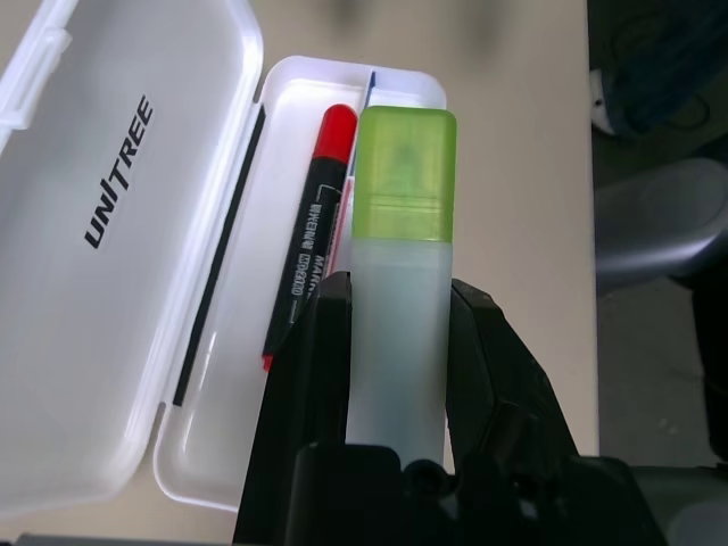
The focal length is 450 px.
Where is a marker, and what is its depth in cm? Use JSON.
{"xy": [304, 266], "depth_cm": 18.0}
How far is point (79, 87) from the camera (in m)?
0.127
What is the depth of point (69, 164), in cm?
12.7
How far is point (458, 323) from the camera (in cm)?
10.4
